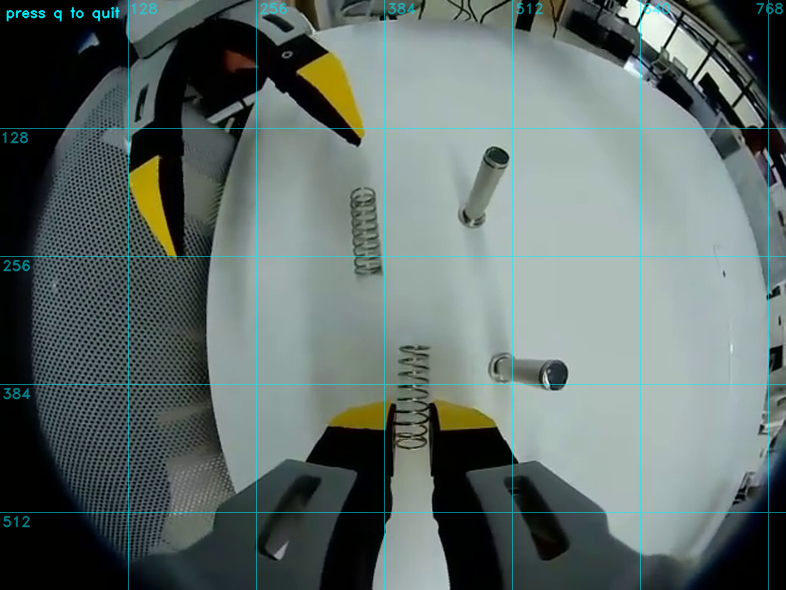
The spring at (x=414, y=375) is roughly 0.018 metres across.
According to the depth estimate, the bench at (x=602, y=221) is 0.156 metres from the camera.
